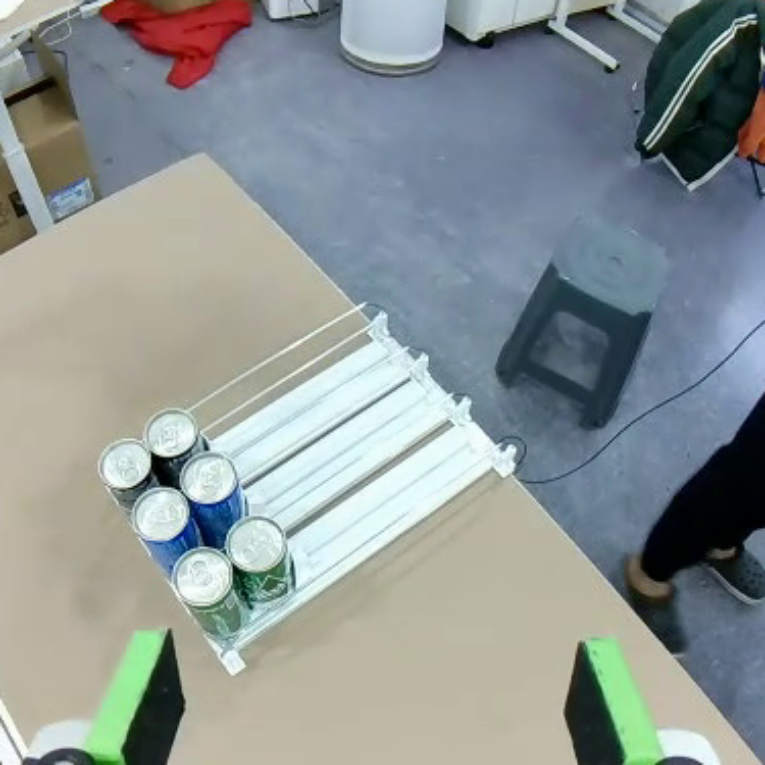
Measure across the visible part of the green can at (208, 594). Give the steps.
Real size ~ 4.4 cm
Opposite edges: (184, 601), (234, 588)
Apparent size = sqrt((234 - 184)**2 + (601 - 588)**2) = 52 px
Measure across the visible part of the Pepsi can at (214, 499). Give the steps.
Real size ~ 4.7 cm
Opposite edges: (191, 509), (240, 488)
Apparent size = sqrt((240 - 191)**2 + (509 - 488)**2) = 53 px
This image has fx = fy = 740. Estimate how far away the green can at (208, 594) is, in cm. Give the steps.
Distance = focal length * real size / apparent size = 740 * 4.4 / 52 = 62.6 cm
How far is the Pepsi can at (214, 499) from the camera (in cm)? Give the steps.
Distance = focal length * real size / apparent size = 740 * 4.7 / 53 = 65.6 cm
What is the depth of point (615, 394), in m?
1.758
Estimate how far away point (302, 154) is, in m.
2.289
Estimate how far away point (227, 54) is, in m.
2.560
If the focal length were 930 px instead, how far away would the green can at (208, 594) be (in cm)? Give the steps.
Distance = focal length * real size / apparent size = 930 * 4.4 / 52 = 78.7 cm
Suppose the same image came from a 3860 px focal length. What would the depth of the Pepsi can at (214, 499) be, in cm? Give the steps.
Distance = focal length * real size / apparent size = 3860 * 4.7 / 53 = 342.3 cm
